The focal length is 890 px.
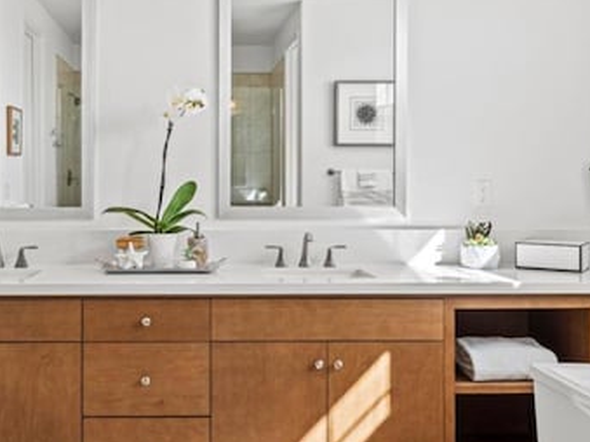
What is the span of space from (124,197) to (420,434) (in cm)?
142

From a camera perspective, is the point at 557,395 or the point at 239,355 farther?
the point at 239,355

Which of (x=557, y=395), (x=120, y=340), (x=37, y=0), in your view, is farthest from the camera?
(x=37, y=0)

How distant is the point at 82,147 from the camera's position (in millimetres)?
3432

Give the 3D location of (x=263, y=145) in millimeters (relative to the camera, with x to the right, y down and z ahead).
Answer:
(-125, -299, 3506)

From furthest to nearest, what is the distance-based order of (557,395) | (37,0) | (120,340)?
(37,0) → (120,340) → (557,395)

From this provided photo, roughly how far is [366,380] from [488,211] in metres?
1.02

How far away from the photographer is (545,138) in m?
3.68

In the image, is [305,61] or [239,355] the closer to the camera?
[239,355]

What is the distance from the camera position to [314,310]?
9.71ft

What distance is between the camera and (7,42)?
11.1 feet

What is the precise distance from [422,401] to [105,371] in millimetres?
1049

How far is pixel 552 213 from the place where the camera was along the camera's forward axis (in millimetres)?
3690

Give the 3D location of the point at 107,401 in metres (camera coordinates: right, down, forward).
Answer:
(-0.62, 0.59, 2.88)

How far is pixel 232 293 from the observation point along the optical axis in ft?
9.54

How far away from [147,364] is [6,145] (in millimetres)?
1127

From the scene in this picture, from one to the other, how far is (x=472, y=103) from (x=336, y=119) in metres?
0.56

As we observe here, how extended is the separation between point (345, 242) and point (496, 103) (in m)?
0.83

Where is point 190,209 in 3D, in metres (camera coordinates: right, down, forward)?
(-0.41, -0.04, 3.50)

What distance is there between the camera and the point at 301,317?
295cm

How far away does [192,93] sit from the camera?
10.9 ft

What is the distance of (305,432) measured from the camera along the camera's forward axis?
9.73ft
